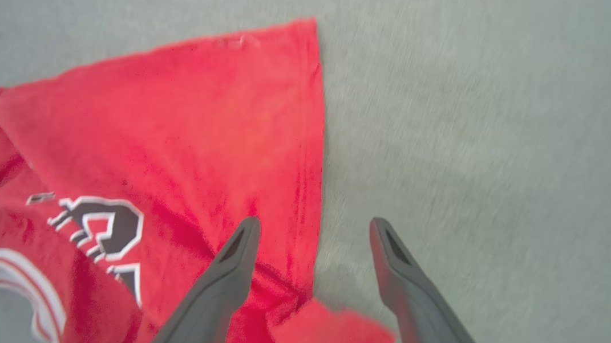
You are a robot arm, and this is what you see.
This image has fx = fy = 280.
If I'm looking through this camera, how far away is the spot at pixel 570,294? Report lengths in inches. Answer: Maybe 7.3 inches.
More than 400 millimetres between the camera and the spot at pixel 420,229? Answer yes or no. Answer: no
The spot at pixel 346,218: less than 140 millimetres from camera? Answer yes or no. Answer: no
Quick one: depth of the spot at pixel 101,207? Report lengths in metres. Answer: The spot at pixel 101,207 sits about 0.196 metres away.
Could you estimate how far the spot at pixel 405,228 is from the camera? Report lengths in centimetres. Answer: 20.0 centimetres, roughly.
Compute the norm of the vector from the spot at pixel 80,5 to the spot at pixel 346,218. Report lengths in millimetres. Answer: Looks like 281 millimetres.
